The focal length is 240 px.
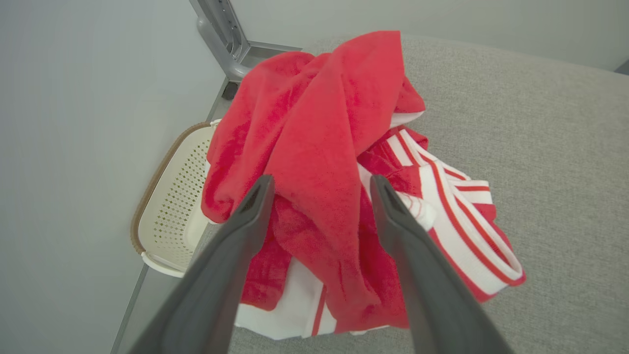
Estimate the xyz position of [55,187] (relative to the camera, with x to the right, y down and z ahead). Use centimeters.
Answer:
(-37.7, 2.5, 33.0)

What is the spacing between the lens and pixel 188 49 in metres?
0.535

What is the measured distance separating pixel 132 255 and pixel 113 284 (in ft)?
0.191

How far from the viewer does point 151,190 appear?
46.8 cm

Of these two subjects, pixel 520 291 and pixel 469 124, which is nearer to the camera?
pixel 520 291

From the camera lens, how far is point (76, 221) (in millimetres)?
366

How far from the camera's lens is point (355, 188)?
10.7 cm

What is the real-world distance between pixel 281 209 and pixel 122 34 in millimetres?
473

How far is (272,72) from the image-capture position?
6.45 inches

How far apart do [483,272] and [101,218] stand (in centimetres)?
54.2

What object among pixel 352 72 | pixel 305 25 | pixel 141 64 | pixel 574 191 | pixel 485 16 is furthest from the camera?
pixel 305 25

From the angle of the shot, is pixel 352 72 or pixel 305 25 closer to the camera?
pixel 352 72

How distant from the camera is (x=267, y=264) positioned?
0.150 meters

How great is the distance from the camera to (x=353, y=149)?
0.112 m

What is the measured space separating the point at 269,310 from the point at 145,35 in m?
0.520

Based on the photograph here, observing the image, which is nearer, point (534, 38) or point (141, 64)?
point (141, 64)

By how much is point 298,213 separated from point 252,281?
0.193 feet

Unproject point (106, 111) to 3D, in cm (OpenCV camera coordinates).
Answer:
(-34.4, -9.7, 38.4)

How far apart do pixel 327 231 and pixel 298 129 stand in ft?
0.169

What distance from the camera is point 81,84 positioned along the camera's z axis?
0.341 metres

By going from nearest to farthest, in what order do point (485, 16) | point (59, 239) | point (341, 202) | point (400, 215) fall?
point (400, 215) < point (341, 202) < point (59, 239) < point (485, 16)

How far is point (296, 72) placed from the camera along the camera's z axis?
0.542 ft

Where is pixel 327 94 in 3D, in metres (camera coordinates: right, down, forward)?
(0.007, -0.039, 0.123)
